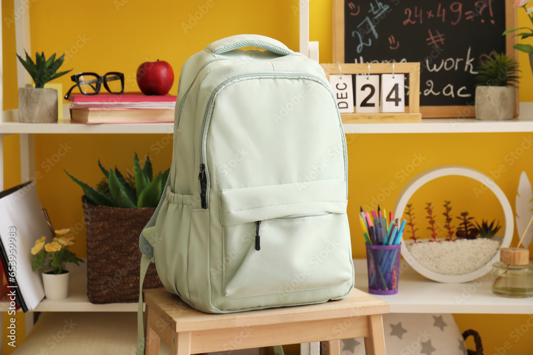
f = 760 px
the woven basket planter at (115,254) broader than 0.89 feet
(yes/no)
no
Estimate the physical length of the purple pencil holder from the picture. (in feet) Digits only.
0.3
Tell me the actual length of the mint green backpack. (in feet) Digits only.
1.4
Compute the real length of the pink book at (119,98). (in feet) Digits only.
0.7
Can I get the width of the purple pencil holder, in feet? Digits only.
0.2
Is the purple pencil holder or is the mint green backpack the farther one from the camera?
purple pencil holder
